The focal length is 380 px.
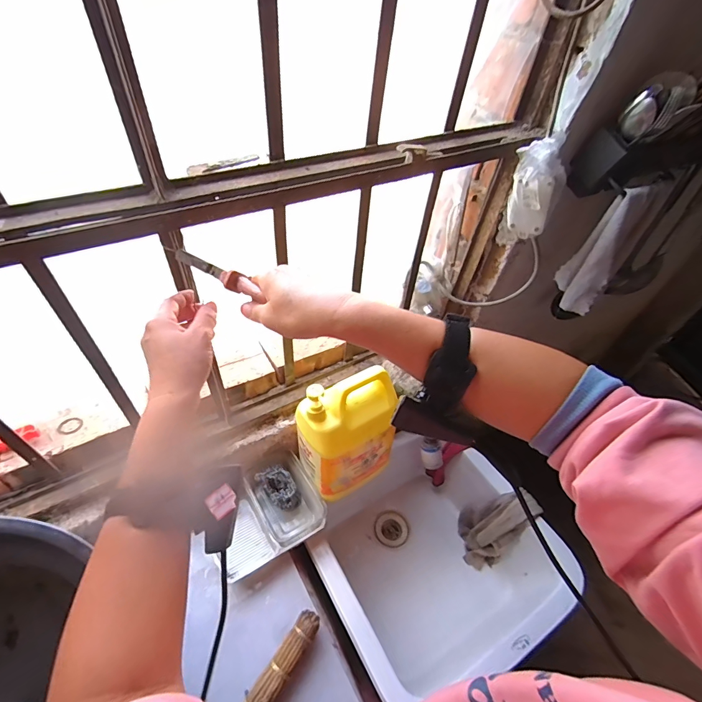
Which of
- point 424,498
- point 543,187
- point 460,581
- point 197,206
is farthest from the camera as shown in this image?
point 424,498

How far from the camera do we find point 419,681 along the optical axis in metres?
0.740

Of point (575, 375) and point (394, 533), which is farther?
point (394, 533)

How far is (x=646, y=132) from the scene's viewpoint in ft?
1.867

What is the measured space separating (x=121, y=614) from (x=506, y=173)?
0.761 meters

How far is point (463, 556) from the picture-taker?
919 millimetres

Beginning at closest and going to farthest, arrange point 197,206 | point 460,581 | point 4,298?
point 197,206, point 4,298, point 460,581

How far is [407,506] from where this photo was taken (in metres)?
1.006

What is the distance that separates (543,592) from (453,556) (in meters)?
0.206

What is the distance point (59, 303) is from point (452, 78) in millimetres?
587

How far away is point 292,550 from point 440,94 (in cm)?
80.7

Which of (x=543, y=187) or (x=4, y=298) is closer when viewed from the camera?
(x=543, y=187)

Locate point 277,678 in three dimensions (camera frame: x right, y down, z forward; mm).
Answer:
(-111, 494, 578)

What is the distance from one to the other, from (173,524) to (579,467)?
0.312m

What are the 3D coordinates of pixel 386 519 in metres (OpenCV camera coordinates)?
(0.090, 0.433, 0.987)

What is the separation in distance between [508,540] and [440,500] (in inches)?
7.67

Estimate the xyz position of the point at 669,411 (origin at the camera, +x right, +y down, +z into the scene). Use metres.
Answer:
(0.206, 0.039, 0.248)

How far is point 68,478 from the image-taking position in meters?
0.657

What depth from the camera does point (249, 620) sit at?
65.3 cm

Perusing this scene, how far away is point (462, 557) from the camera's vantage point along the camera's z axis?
36.16 inches

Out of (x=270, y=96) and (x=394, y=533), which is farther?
(x=394, y=533)

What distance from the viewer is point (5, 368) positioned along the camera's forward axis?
674 mm

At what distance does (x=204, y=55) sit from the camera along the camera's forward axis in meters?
0.424
